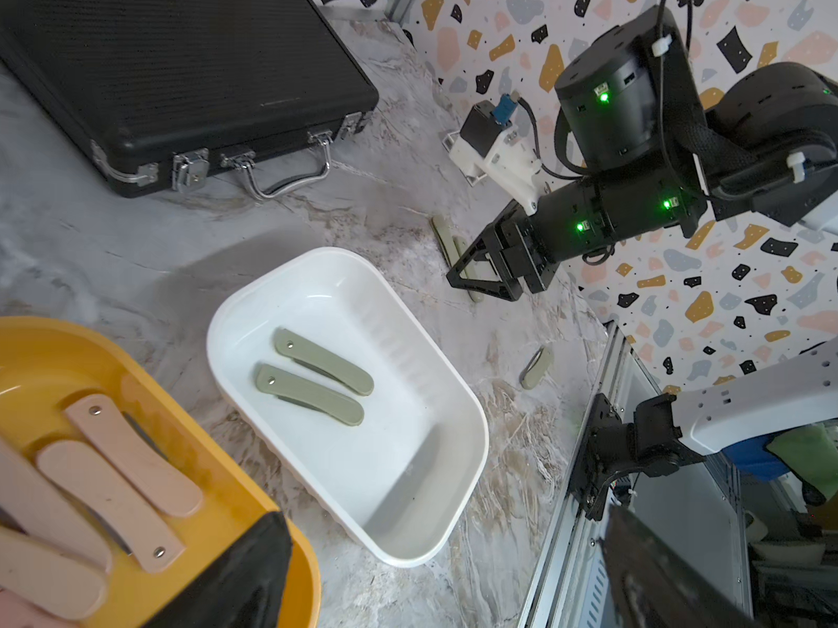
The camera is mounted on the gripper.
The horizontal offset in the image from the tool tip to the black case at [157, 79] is 22.2 cm left.
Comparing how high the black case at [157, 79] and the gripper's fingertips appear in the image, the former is higher.
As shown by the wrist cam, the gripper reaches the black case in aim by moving up.
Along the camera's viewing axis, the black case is 27.1 cm out.
